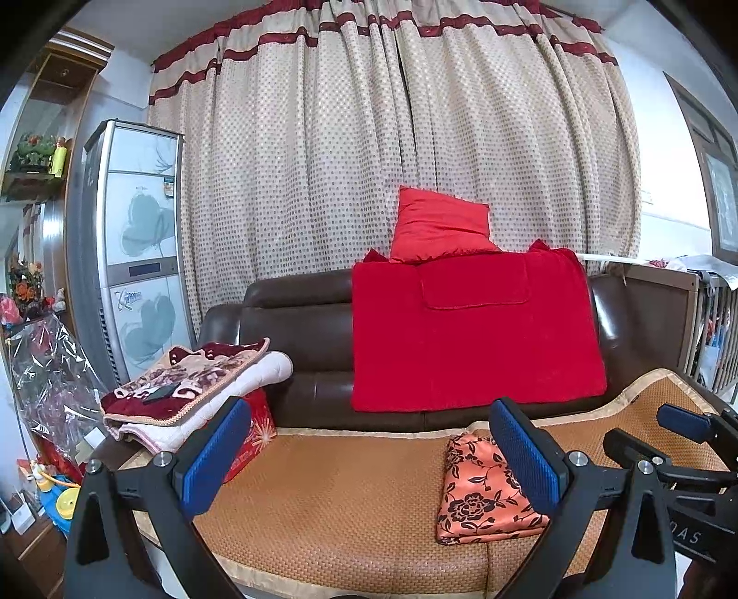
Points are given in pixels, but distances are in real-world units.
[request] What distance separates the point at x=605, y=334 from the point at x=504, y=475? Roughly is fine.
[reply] 78 cm
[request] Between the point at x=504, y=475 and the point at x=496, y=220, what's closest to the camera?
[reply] the point at x=504, y=475
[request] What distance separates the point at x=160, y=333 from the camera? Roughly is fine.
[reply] 104 cm
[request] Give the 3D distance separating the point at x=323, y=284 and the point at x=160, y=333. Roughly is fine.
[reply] 81 cm
